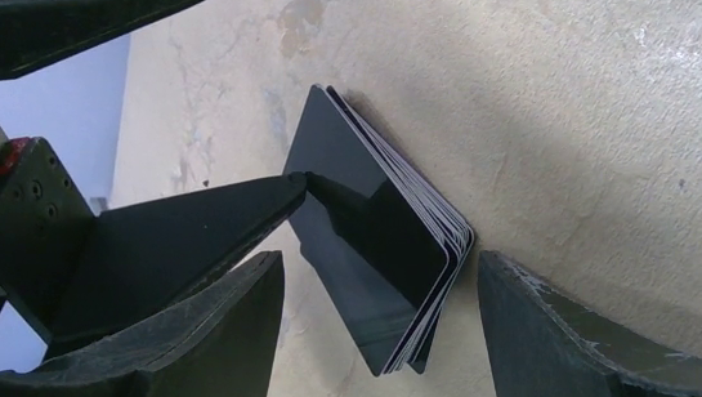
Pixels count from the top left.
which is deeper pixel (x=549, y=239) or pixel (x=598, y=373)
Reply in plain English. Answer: Pixel (x=549, y=239), I'd say.
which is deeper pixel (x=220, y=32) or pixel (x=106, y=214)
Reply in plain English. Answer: Pixel (x=220, y=32), I'd say.
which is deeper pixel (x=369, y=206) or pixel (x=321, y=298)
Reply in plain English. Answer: Pixel (x=321, y=298), I'd say.
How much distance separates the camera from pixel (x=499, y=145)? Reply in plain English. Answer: That's 14.8 centimeters.
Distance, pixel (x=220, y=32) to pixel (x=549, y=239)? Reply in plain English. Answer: Estimated: 23.7 centimeters.
